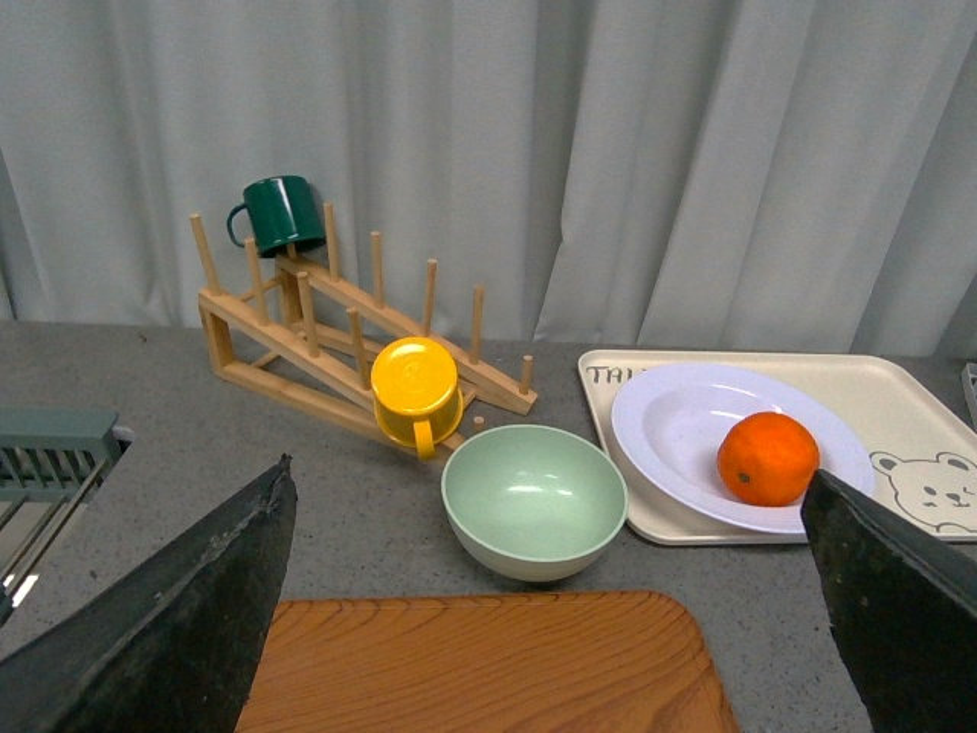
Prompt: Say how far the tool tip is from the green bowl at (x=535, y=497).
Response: 16.0in

